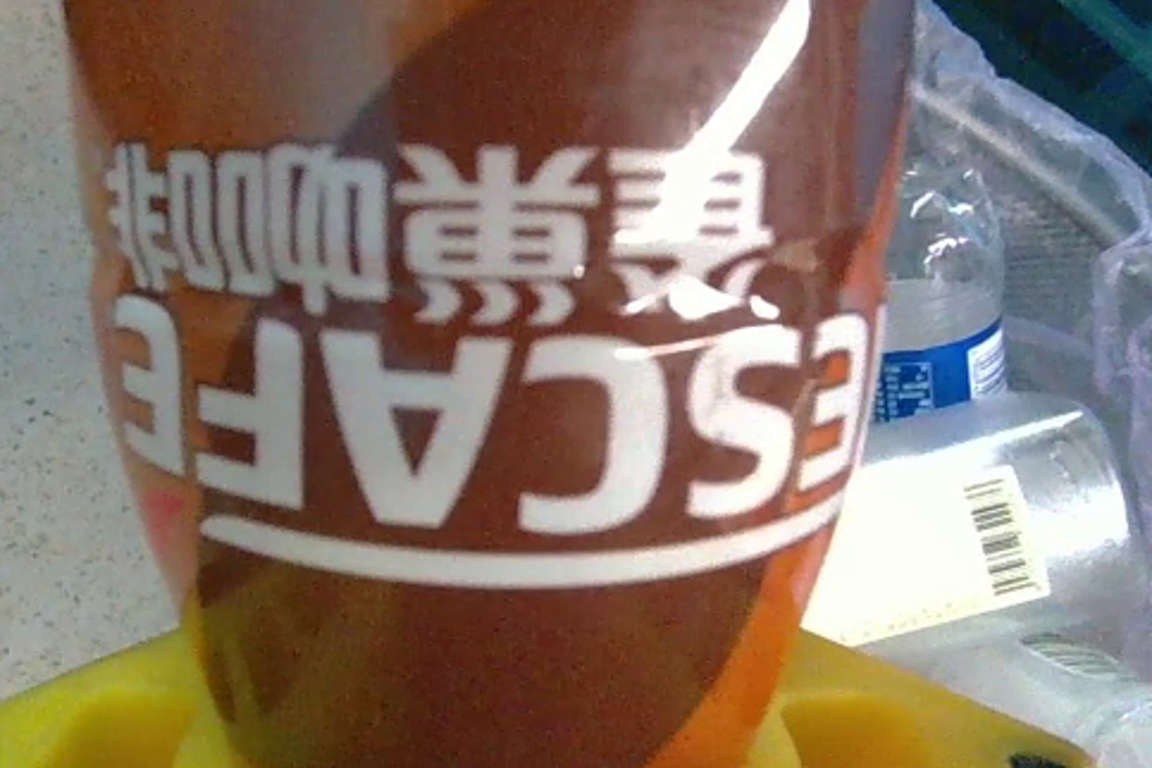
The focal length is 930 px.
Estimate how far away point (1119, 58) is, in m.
0.570
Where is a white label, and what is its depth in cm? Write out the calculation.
Position in the image: (928, 552)
Endpoints: (891, 463), (931, 625)
Span in the image = √((931 - 891)² + (625 - 463)²) = 167 px
Actual span ≈ 4.0 cm
Depth = focal length · actual span / span in the image = 930 · 4.0 / 167 = 22.3 cm
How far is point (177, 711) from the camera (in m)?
0.068
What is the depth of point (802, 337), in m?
0.053
